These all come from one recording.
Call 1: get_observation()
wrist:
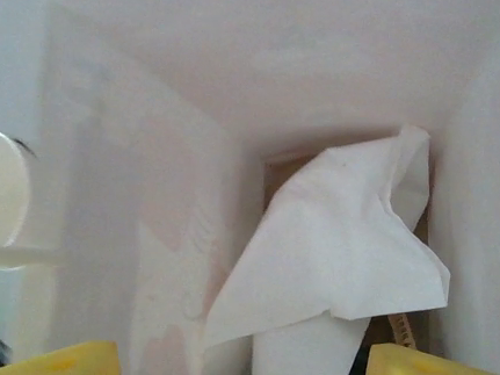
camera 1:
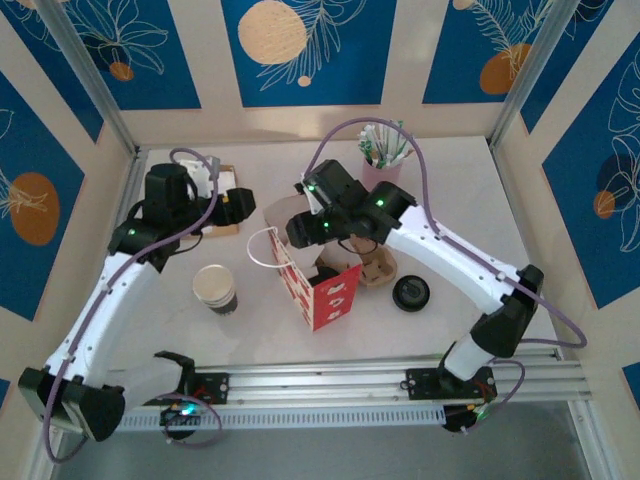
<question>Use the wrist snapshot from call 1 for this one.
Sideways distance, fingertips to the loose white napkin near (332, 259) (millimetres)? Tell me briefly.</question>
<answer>46 mm to the right to line up with the loose white napkin near (332, 259).</answer>
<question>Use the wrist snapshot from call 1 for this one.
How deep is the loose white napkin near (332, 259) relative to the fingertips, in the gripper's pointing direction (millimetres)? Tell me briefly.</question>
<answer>124 mm.</answer>
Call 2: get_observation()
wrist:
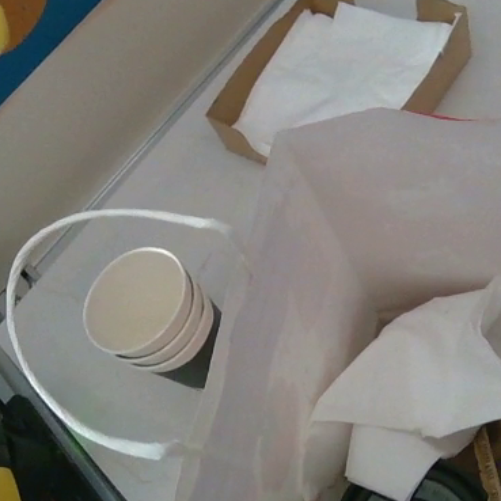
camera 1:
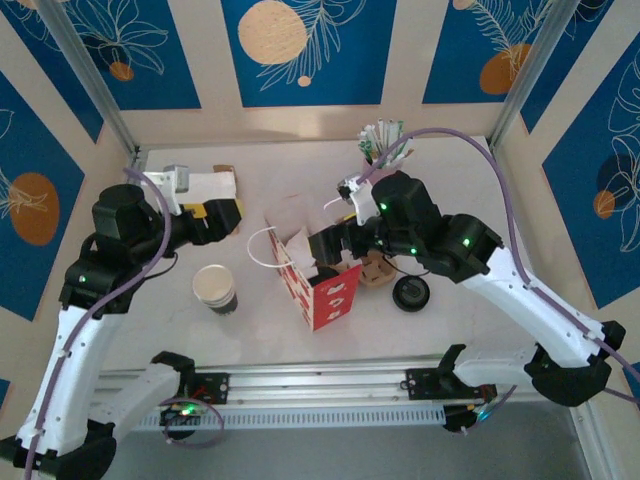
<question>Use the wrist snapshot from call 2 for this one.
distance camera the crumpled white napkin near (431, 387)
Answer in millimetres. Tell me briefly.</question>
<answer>Maybe 313 mm.</answer>
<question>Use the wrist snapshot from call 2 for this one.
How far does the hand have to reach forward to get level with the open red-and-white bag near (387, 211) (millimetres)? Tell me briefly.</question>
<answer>202 mm or so.</answer>
